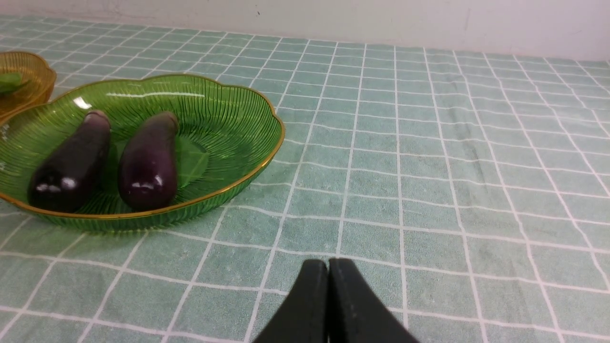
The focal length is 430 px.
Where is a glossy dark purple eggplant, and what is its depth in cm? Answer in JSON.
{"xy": [66, 176], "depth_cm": 33.0}
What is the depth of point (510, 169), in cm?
42.7
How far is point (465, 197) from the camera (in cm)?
38.6
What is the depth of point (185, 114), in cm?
47.6
